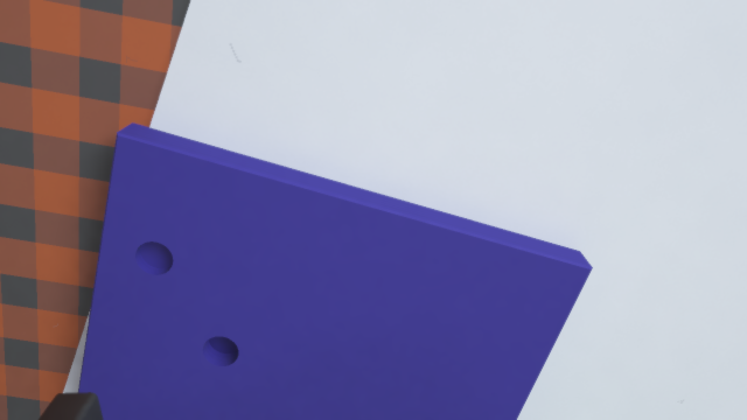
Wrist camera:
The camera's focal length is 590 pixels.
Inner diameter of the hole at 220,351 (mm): 10
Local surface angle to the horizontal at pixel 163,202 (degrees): 0
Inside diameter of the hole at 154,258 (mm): 9
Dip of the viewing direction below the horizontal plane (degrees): 68
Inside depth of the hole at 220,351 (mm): 6
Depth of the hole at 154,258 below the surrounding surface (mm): 4
